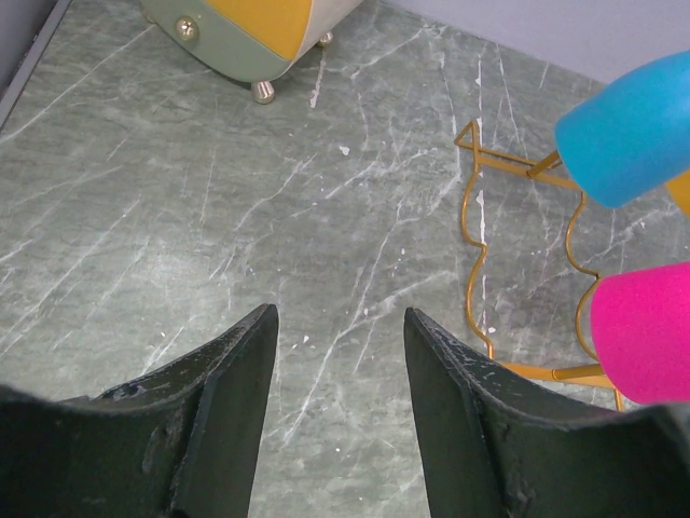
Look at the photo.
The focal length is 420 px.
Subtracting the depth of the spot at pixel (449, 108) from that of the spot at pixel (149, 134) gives -5 inches.
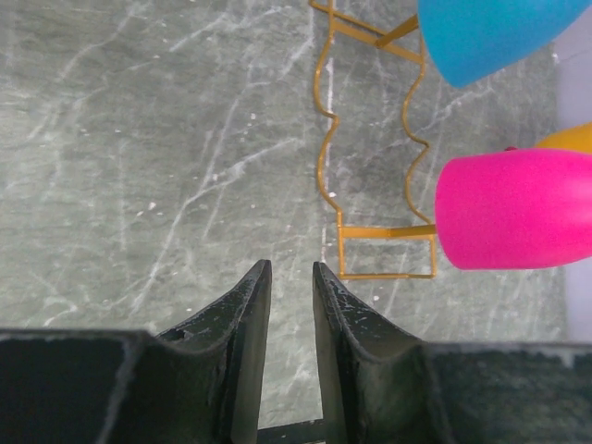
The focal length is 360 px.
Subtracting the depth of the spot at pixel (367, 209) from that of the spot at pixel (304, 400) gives -3 inches.
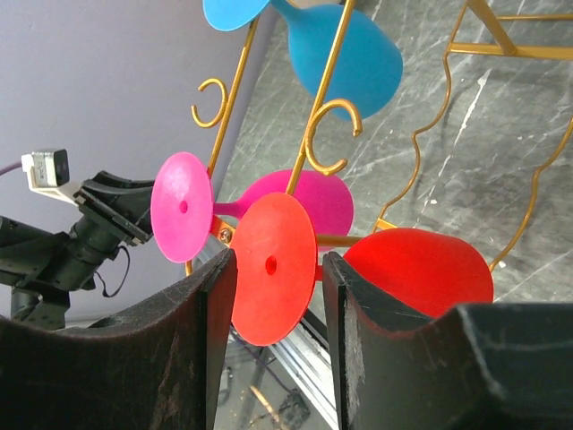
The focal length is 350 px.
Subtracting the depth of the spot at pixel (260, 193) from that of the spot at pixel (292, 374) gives 12 inches.
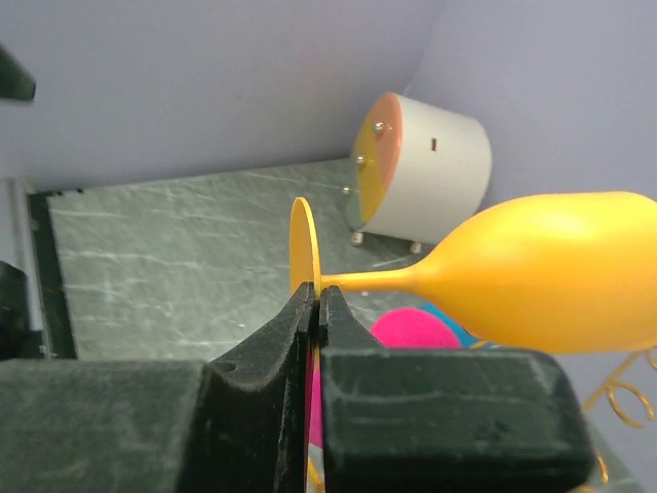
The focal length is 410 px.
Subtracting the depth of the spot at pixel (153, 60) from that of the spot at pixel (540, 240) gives -16 inches.
